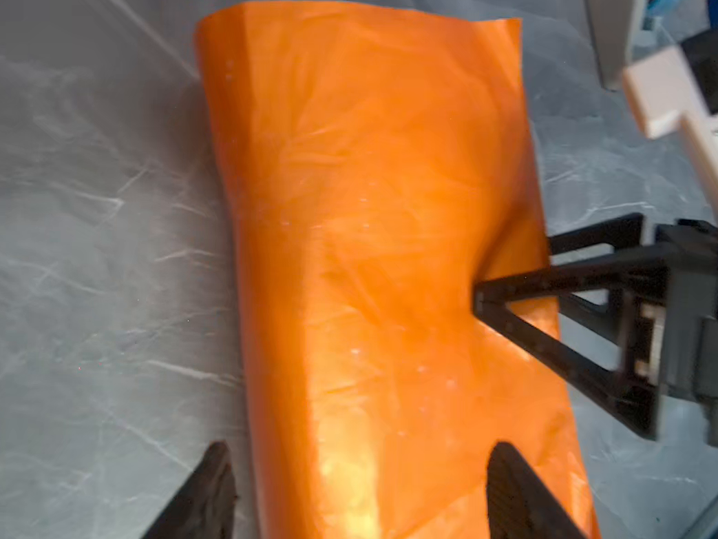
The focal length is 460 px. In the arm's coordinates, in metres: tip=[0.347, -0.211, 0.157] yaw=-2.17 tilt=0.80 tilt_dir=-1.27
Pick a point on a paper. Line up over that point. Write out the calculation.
Paper: at (378, 202)
Spot straight below the gripper: (189, 363)
Offset right in the picture ≈ 0.053 m
Offset up in the picture ≈ 0.064 m
Picture right, in the arm's axes = (cos(yaw), sin(yaw)) = (cos(-2.17), sin(-2.17)) = (-0.564, -0.826)
Picture up, in the arm's axes = (-sin(yaw), cos(yaw)) = (0.826, -0.564)
Move = offset right * picture right + offset up * picture up = 0.053 * (-0.564, -0.826) + 0.064 * (0.826, -0.564) = (0.023, -0.080) m
New position = tip + move = (0.347, -0.211) + (0.023, -0.080) = (0.370, -0.291) m
Distance to move = sqrt(0.023^2 + (-0.080)^2) = 0.083 m
Lined up already (within 0.02 m)? 0.083 >= 0.02, so no
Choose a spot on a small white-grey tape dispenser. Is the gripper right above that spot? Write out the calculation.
Small white-grey tape dispenser: at (622, 2)
Spot straight below the gripper: (189, 363)
Offset right in the picture ≈ 0.339 m
Offset up in the picture ≈ 0.252 m
Picture right, in the arm's axes = (cos(yaw), sin(yaw)) = (cos(-2.17), sin(-2.17)) = (-0.564, -0.826)
Picture up, in the arm's axes = (-sin(yaw), cos(yaw)) = (0.826, -0.564)
Move = offset right * picture right + offset up * picture up = 0.339 * (-0.564, -0.826) + 0.252 * (0.826, -0.564) = (0.017, -0.422) m
New position = tip + move = (0.347, -0.211) + (0.017, -0.422) = (0.364, -0.633) m
Distance to move = sqrt(0.017^2 + (-0.422)^2) = 0.422 m
Lined up (within 0.02 m)? 0.422 >= 0.02, so no
